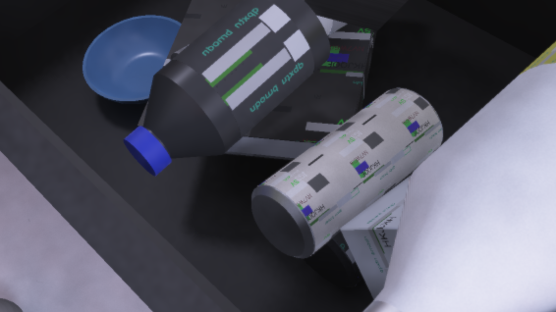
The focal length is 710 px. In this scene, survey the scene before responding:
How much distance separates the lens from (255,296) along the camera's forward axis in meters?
0.541

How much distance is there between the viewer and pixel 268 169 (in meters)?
0.609

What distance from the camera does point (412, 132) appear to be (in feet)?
1.515

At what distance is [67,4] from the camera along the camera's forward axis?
757mm

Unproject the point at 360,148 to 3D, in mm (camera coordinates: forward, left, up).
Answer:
(443, -50, 4)

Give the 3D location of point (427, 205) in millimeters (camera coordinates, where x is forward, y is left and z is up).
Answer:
(306, -63, -21)

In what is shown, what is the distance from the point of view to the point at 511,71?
64.6 centimetres

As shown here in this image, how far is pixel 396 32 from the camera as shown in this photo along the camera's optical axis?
68.6cm

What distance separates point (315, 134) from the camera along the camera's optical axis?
510 mm

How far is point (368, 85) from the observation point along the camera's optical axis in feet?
2.139

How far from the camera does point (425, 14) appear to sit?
69.6 cm

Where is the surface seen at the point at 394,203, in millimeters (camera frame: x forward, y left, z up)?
(426, -68, -28)
